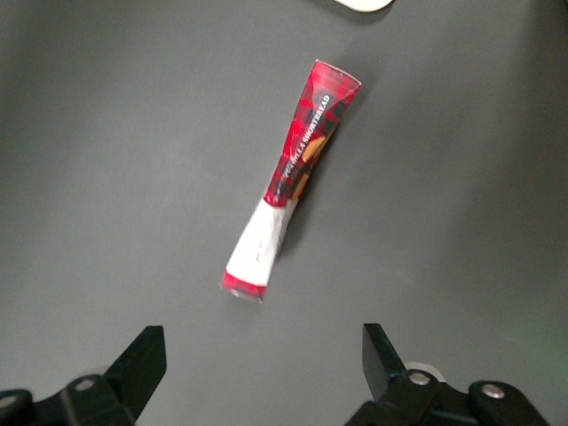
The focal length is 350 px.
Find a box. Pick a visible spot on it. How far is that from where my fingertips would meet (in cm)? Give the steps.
Where the fingertips would meet: pixel (260, 327), depth ≈ 16.3 cm
Box: pixel (288, 182), depth ≈ 29.8 cm
Ahead = object depth - fingertip depth = 29.8 - 16.3 = 13.5 cm
Right of the fingertips ≈ 1.4 cm
Down from the fingertips ≈ -8.3 cm
Total distance = √(ahead² + right² + down²) = √(13.5² + 1.4² + (-8.3)²) = 15.9 cm
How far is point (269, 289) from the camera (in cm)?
41.5
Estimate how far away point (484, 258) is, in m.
0.396
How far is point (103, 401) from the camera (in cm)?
9.4
